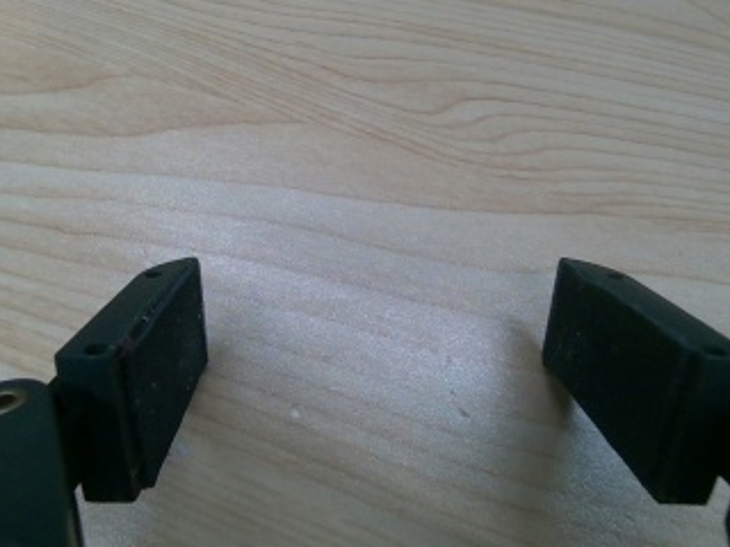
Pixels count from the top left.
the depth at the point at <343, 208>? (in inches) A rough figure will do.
5
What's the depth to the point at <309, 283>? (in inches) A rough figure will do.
4
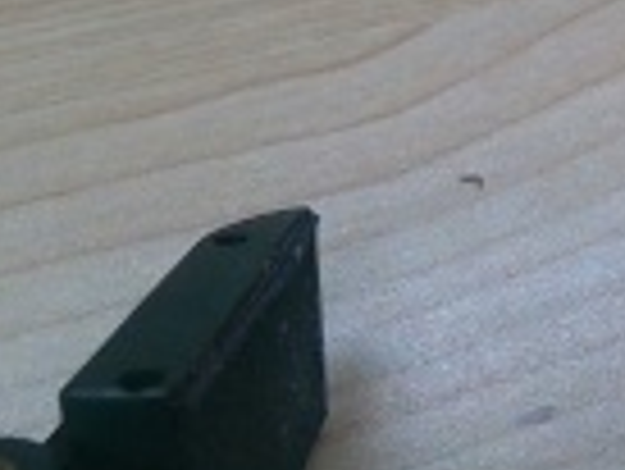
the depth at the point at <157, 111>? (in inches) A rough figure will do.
5
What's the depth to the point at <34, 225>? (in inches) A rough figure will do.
5
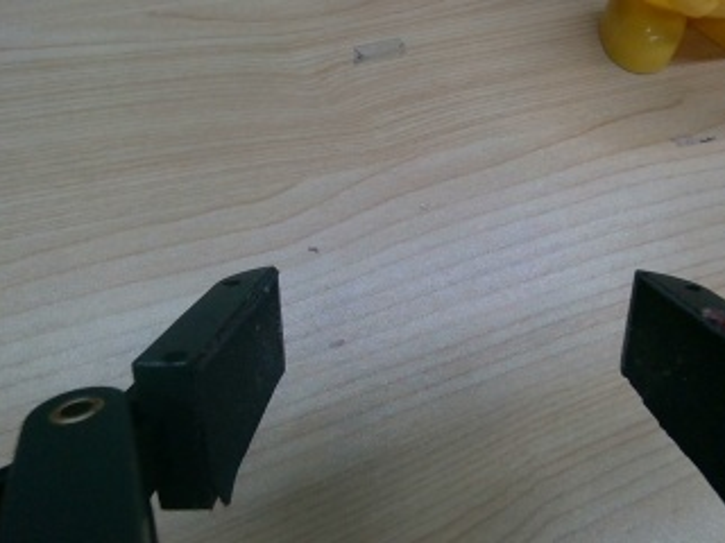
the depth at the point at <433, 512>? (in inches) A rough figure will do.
5
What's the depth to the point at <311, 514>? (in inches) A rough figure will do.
5
